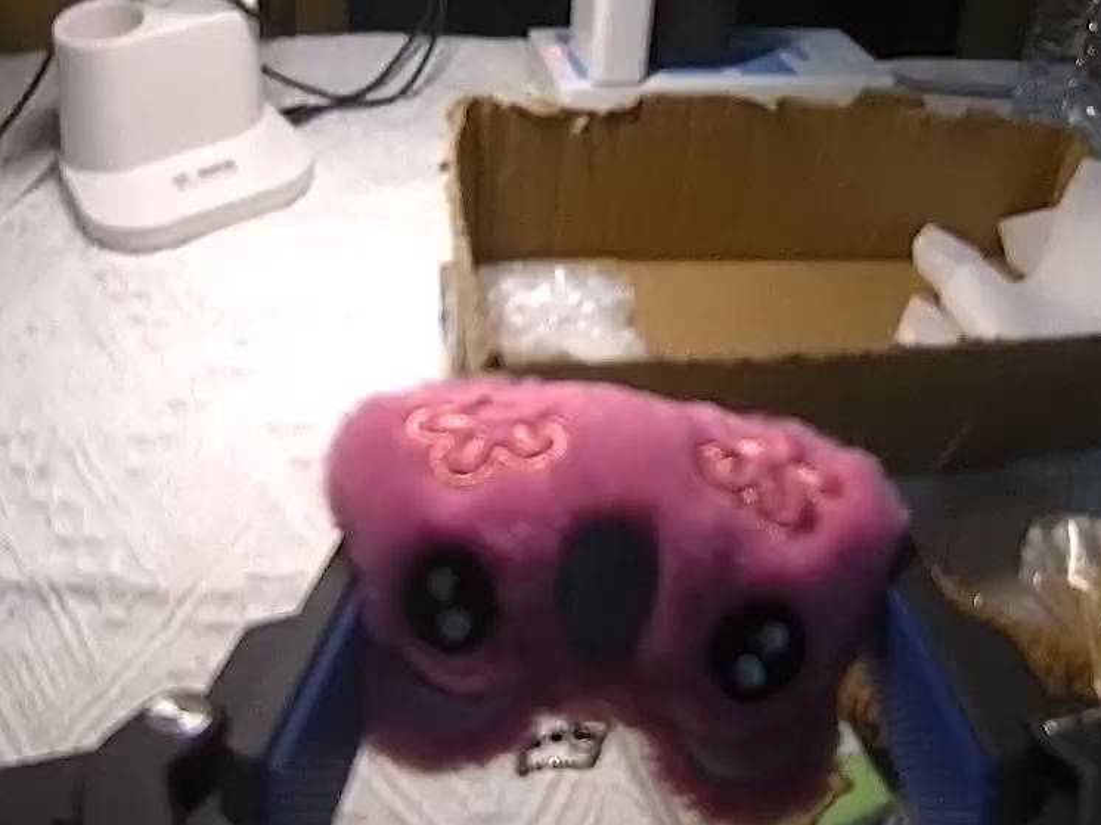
(1) Estimate the real-world distance between the white cloth at [55, 492] and the small pink plush toy at [679, 571].
Solution: 216 millimeters.
(2) Along the viewing direction, how far away is the small pink plush toy at [679, 571]?
Solution: 95 millimeters.
(3) Which is farther away in this picture, the white cloth at [55, 492] or the brown cardboard box at [760, 225]?
Solution: The brown cardboard box.
